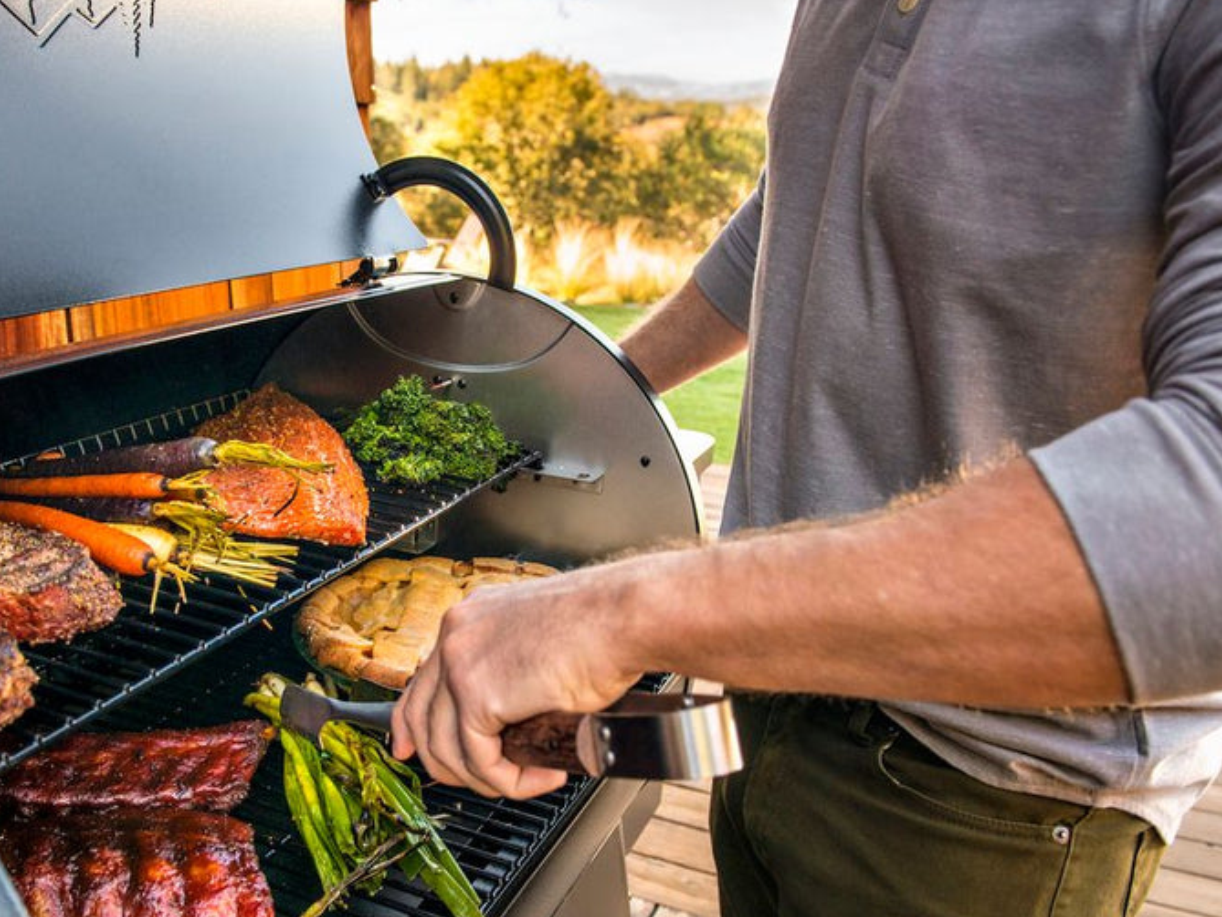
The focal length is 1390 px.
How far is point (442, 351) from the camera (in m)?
1.311
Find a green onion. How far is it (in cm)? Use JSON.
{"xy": [360, 815], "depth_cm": 103.3}
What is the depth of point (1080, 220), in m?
0.800
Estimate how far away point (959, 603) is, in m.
0.635
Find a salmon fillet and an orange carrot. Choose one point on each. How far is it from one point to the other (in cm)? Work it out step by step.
Salmon fillet: pixel (285, 486), depth ≈ 112.9 cm
Orange carrot: pixel (53, 521), depth ≈ 103.5 cm
Offset in the image plane ≈ 16.7 cm
Depth offset = 112.9 - 103.5 = 9.4 cm
Straight-line distance = sqrt(offset in the image plane^2 + depth offset^2) = sqrt(16.7^2 + 9.4^2) = 19.2 cm
